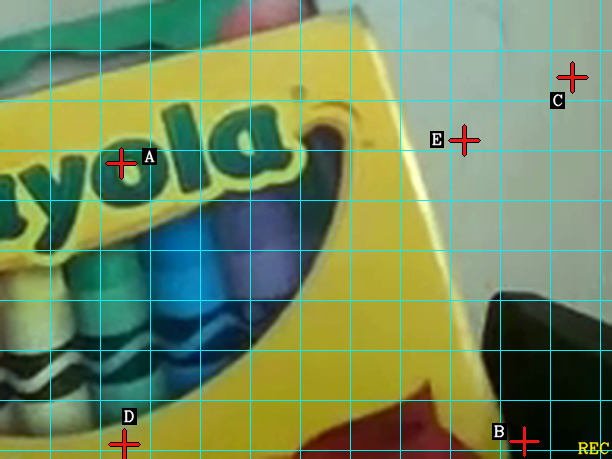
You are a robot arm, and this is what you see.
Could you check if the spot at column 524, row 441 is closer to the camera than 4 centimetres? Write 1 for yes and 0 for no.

0

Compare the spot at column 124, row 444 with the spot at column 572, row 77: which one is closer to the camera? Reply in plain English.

That would be the spot at column 124, row 444.

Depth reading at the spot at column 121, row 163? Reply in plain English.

I'd estimate 10.1 centimetres.

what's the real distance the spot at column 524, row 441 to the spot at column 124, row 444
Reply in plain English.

I'd say 3.9 centimetres.

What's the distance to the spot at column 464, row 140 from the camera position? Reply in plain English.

13.0 centimetres or so.

